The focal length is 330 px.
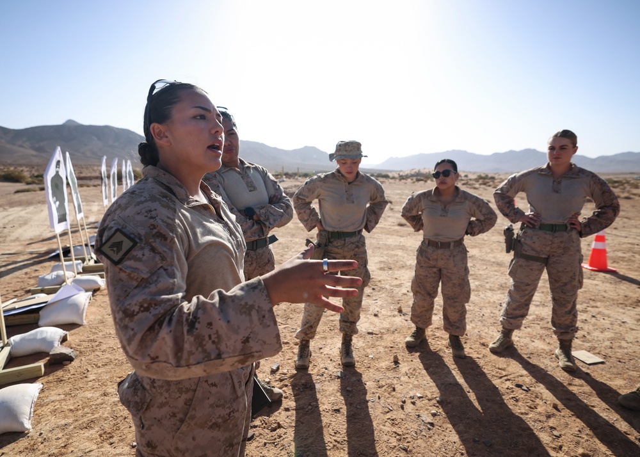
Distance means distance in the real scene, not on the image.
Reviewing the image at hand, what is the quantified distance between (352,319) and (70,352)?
10.9ft

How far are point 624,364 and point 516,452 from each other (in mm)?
2254

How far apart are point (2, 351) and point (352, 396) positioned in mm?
3908

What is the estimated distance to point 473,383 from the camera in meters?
3.51

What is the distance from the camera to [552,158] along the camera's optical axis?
12.7ft

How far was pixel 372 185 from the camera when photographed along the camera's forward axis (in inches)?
167

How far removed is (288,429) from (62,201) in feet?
18.7

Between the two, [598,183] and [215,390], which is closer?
[215,390]

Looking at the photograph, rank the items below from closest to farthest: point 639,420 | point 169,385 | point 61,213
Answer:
point 169,385 → point 639,420 → point 61,213

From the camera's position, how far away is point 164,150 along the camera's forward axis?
1.39 m

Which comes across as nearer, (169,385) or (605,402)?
(169,385)

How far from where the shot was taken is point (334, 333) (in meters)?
4.57

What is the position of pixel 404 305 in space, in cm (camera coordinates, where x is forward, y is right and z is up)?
(541, 137, -125)

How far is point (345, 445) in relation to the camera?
2.76 meters

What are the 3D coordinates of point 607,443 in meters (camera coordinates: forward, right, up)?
(2.75, 2.36, -1.76)

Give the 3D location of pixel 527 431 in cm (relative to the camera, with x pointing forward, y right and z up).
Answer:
(289, 179, -175)

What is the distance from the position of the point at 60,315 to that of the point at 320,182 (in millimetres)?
4036

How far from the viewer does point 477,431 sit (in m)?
2.89

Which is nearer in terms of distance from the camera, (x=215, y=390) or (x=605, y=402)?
(x=215, y=390)

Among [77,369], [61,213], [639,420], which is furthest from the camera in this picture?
[61,213]

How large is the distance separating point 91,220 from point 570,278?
15.0 metres

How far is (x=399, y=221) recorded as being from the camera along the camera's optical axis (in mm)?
12578

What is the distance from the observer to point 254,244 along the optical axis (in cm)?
343
